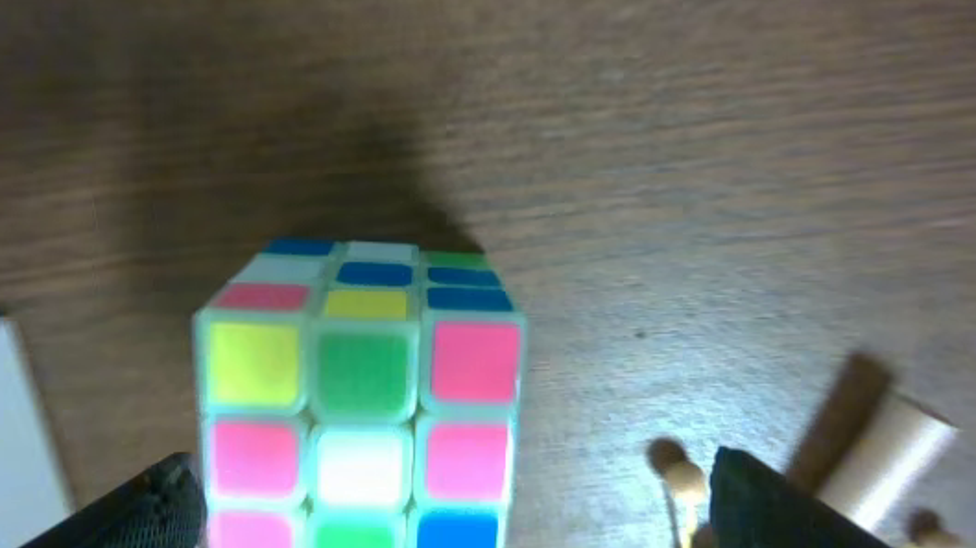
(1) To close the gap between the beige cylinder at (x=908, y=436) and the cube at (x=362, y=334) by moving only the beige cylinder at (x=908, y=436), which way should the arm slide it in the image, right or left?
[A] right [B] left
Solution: B
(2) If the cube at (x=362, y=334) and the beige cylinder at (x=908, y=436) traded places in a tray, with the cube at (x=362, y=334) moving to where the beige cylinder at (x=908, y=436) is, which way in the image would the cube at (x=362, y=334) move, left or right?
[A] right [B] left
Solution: A
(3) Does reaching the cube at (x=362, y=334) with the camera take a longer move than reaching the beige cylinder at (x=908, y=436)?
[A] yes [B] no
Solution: B
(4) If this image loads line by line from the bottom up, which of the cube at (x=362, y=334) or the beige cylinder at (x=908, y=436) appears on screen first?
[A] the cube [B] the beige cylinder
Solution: B
